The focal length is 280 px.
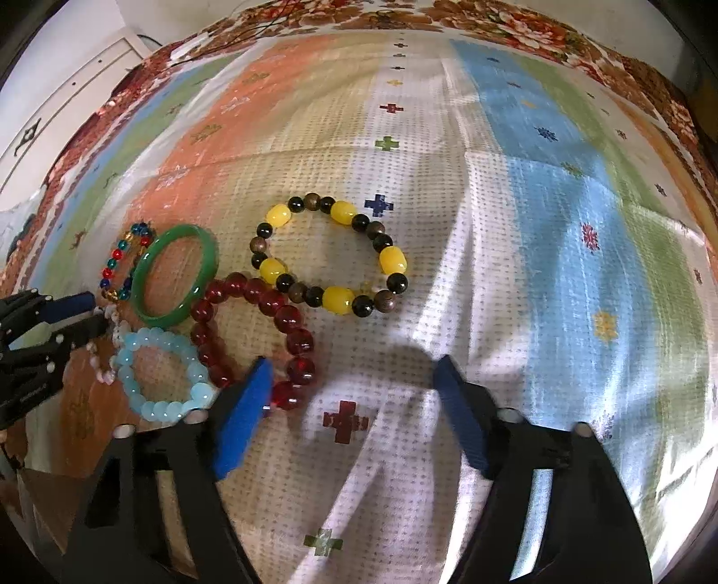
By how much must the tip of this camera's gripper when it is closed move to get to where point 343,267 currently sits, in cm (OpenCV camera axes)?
(-0.8, -4.9, 0.6)

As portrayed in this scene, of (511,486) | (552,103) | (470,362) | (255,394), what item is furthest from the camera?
(552,103)

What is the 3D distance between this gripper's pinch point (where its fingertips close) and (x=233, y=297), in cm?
7.6

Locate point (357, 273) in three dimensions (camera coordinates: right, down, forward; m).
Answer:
(0.000, -0.010, 0.133)

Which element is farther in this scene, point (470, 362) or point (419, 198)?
point (419, 198)

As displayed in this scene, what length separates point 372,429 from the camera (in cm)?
10.4

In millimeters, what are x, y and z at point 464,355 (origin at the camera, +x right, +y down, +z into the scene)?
(47, 27, 113)

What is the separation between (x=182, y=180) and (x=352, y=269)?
0.180 meters

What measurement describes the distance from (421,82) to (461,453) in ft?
1.002

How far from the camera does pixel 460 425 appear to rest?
0.081 metres

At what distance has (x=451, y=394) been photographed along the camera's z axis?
92 millimetres

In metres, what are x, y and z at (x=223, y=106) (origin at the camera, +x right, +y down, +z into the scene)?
(-0.160, -0.223, 0.243)

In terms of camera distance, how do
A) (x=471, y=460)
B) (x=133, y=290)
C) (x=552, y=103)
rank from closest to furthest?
(x=471, y=460), (x=133, y=290), (x=552, y=103)

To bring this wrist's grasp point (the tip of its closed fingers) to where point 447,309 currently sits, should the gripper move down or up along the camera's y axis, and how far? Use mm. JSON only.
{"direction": "up", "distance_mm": 30}

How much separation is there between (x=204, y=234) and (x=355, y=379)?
0.129 metres

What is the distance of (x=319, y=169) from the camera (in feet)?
0.544

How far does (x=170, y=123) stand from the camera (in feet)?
0.830

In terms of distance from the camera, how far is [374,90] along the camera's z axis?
20.9 cm

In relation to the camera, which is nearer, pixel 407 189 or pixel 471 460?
pixel 471 460

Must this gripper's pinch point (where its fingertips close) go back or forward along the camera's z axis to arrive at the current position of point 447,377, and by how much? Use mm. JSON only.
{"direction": "back", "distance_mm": 32}

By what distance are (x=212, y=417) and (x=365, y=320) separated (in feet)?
0.247

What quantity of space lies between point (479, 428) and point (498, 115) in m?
0.246

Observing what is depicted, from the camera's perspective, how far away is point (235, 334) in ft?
0.420

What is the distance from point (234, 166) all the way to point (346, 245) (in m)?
0.124

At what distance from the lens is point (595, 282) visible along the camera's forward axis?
11.7 cm

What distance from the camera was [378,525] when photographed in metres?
0.083
